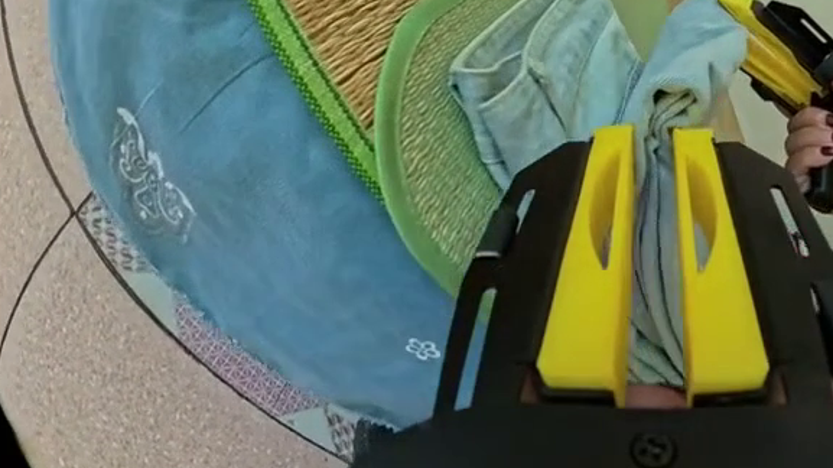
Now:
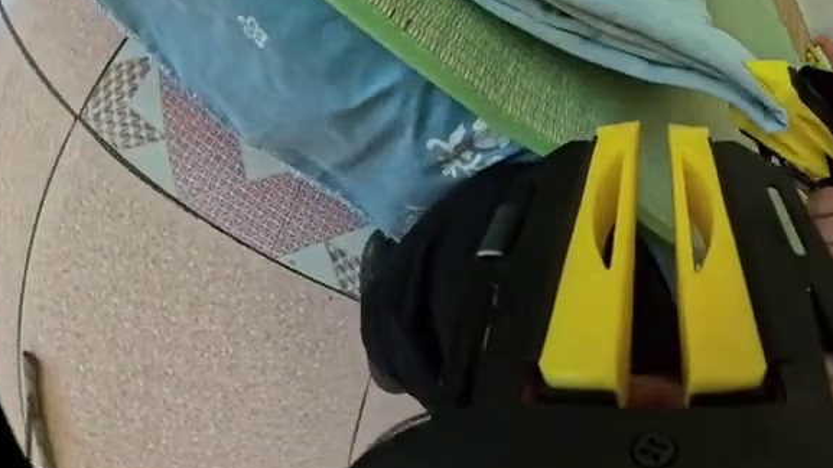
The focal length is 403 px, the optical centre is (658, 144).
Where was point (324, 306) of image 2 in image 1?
[318, 467]
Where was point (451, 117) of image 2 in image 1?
hidden
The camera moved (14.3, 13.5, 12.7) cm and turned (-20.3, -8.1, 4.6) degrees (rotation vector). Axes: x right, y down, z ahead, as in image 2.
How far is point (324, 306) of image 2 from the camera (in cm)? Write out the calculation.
Match in image 1: (318, 467)
Lens distortion: too large to triangulate
Estimated depth ≈ 62.3 cm
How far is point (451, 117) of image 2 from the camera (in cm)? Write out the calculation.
Match in image 1: hidden, so can't triangulate
Estimated depth ≈ 26.2 cm
